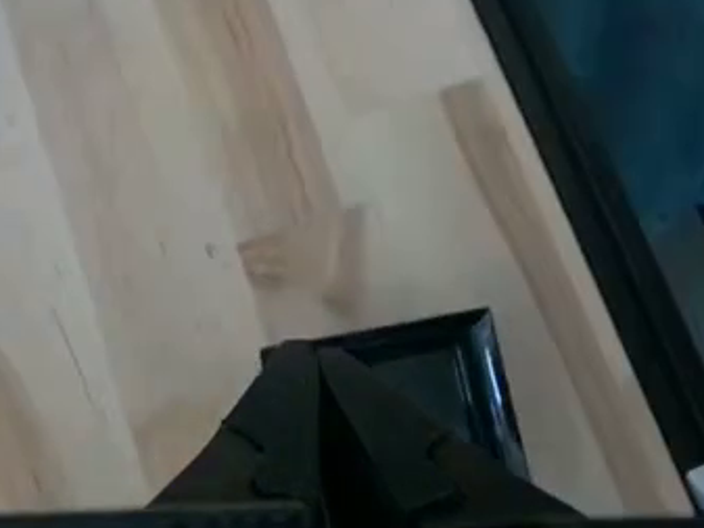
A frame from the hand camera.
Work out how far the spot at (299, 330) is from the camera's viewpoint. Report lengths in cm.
Approximately 19.1 centimeters.
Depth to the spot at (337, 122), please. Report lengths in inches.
Approximately 8.1 inches.
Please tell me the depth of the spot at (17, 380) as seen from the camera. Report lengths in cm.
Approximately 17.3 centimeters.
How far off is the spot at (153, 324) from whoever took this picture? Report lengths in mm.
Approximately 183 millimeters.
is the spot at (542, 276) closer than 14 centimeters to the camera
No.
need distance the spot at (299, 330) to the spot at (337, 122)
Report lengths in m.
Approximately 0.064 meters.
